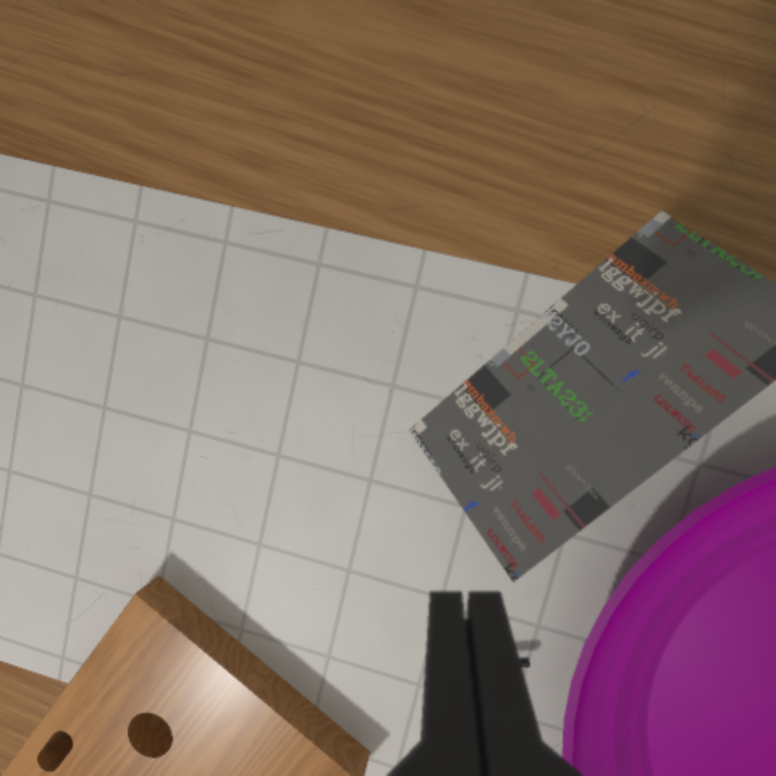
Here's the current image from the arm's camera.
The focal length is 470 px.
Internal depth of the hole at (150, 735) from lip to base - 11 mm
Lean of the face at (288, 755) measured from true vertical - 90 degrees
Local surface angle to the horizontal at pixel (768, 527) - 21 degrees
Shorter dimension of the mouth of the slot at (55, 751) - 10 mm
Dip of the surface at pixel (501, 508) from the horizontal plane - 31 degrees
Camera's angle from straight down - 11 degrees
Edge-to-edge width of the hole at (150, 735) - 20 mm
